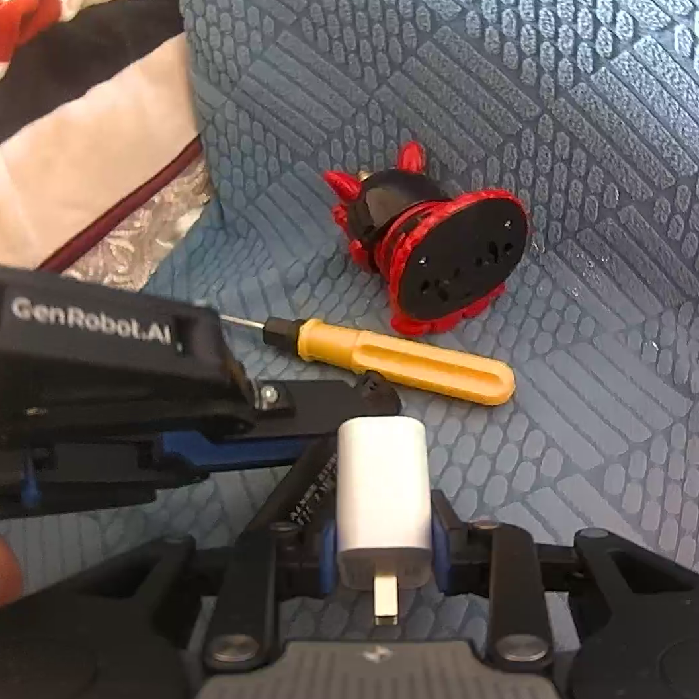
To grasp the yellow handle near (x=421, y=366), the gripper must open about 18 mm.
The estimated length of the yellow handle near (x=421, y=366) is 97 mm.
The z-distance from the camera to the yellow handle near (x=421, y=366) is 203 mm.
